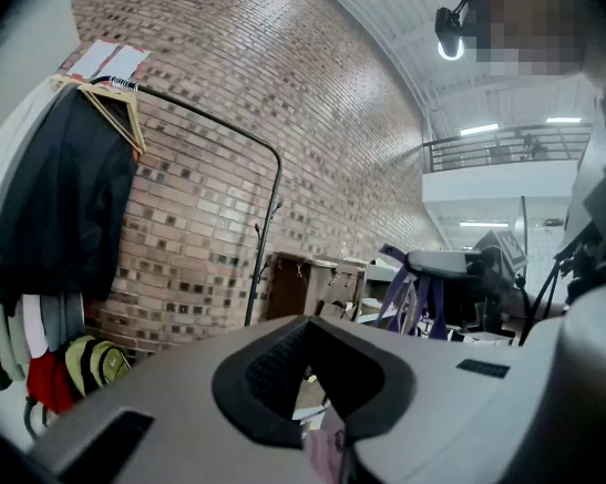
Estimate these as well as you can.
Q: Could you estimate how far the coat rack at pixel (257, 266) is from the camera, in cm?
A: 75.5
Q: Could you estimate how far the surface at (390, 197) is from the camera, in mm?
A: 2033
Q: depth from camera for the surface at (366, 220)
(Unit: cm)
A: 168.0
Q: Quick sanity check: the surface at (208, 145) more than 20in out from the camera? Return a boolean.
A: true
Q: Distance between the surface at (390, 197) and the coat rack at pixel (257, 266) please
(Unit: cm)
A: 201.0
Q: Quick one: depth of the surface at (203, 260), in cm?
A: 81.1
